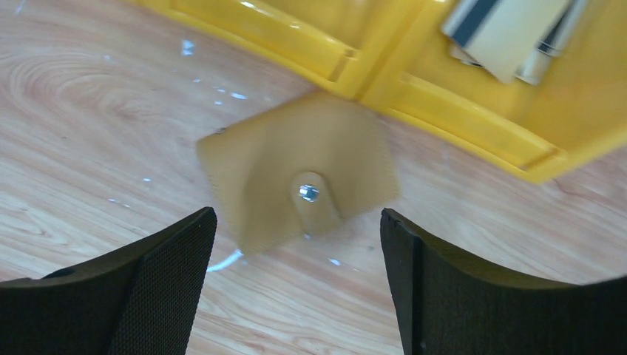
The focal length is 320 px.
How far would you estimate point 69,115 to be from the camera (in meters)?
0.192

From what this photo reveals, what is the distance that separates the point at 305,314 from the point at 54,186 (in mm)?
182

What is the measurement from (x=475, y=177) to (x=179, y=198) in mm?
197

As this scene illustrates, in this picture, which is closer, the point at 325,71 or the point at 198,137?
the point at 325,71

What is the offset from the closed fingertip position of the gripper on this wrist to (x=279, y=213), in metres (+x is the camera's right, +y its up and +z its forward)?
(-0.013, -0.003, 0.041)

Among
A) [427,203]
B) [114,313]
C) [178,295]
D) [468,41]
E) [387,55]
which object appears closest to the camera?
[114,313]

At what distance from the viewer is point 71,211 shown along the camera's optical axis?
0.656ft

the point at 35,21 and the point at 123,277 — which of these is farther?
the point at 35,21

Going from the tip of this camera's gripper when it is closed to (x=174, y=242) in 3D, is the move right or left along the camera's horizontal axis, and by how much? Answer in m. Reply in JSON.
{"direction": "left", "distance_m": 0.039}

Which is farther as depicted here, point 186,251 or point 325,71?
point 325,71

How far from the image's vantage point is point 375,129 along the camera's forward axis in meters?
0.196

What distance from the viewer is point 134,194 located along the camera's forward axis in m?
0.201

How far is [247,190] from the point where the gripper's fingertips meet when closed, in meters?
0.053

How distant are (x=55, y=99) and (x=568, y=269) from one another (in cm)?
36.2

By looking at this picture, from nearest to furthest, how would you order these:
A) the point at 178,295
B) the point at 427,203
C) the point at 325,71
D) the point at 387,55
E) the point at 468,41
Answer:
the point at 178,295, the point at 387,55, the point at 325,71, the point at 468,41, the point at 427,203

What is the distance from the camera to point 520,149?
17.3cm

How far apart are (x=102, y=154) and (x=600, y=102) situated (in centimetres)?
27.8

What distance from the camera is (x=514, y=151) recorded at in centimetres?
17.5

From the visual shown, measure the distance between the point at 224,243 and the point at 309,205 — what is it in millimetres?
67

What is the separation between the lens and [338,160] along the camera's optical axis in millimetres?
188

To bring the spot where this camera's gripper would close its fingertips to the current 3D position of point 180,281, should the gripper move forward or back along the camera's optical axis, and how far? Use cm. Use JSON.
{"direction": "back", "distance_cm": 4.0}

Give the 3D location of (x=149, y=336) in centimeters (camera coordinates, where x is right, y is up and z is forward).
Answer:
(-4.6, -4.6, 8.9)

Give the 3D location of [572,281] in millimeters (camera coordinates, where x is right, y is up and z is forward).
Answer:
(192, -77, 230)

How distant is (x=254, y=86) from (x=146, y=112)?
0.069 metres

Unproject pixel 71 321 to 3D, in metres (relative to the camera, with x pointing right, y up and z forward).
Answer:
(-0.046, -0.028, 0.060)

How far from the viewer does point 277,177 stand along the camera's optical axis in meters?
0.188

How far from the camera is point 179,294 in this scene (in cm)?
10.9
